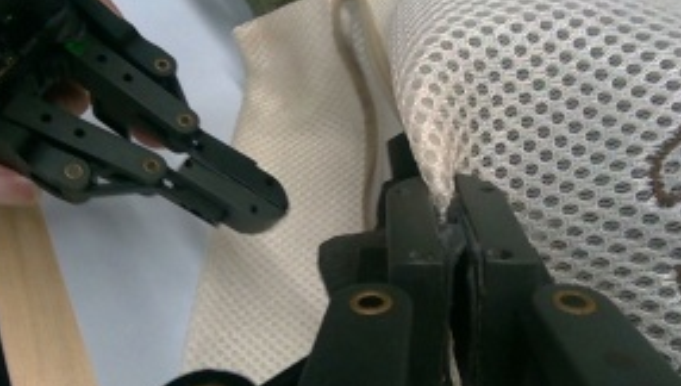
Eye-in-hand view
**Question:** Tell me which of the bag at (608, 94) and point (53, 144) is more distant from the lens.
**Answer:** Point (53, 144).

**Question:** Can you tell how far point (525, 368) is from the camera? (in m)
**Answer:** Around 0.075 m.

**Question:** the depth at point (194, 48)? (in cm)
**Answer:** Around 33.8 cm.

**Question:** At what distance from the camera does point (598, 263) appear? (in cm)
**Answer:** Around 12.2 cm.

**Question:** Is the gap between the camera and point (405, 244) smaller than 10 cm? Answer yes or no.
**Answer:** Yes.

